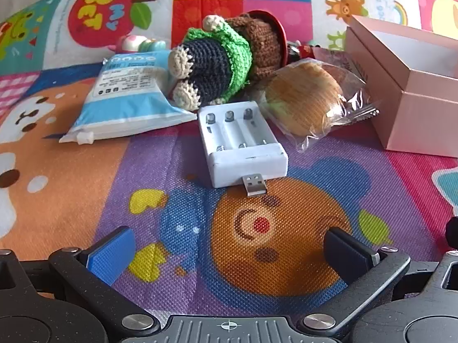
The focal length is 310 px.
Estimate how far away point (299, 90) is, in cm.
21.7
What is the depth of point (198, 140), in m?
0.227
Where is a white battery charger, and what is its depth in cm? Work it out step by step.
Location: (239, 143)
Endpoints: (204, 153), (274, 136)
Size in the image = sqrt((274 - 204)**2 + (153 - 136)**2) = 72 px
Actual size ~ 4.9 cm
Distance from the camera = focal length * actual size / size in the image = 310 * 4.9 / 72 = 21.1 cm
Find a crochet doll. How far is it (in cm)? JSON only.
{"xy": [222, 59], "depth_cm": 22.2}
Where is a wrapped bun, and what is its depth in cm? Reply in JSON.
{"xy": [304, 98], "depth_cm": 21.1}
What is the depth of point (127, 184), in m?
0.186
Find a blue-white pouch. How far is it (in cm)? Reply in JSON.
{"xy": [128, 96], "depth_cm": 21.1}
